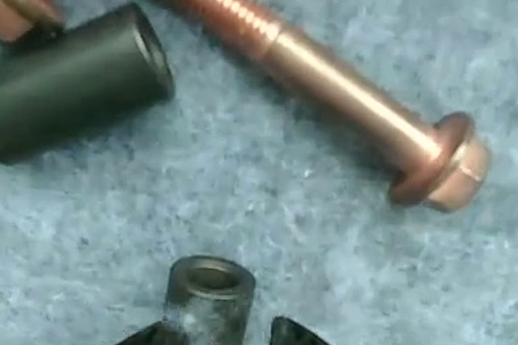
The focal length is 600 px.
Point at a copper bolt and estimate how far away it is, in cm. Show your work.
Position in the image: (442, 157)
Edge pixels: (174, 3), (478, 187)
Apparent size = sqrt((478 - 174)^2 + (187 - 3)^2) = 355 px
Real size: about 6.3 cm
Distance = focal length * real size / apparent size = 600 * 6.3 / 355 = 10.6 cm
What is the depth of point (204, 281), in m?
0.11
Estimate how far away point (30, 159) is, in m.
0.11
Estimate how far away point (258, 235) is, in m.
0.13
